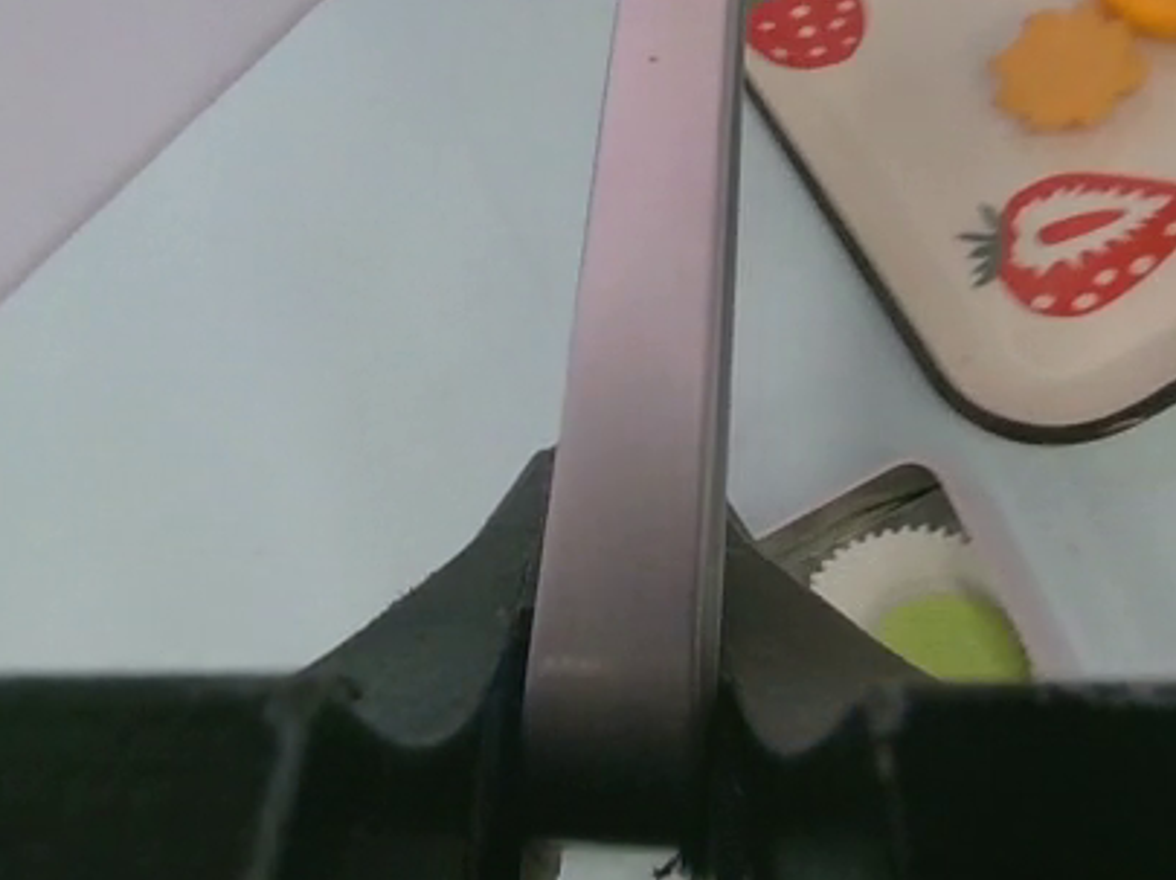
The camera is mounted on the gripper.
1. Which way along the image's horizontal axis does the flower-shaped cookie need to go to meet the pinkish metal lid? Choose left or right.
[A] right
[B] left
[B]
2. Compared with 9 cm, is the flower-shaped cookie wider?
[A] No
[B] Yes
[A]
3. To reach where the pinkish metal lid sits, must the flower-shaped cookie move closer to the camera or farther from the camera?
[A] closer
[B] farther
[A]
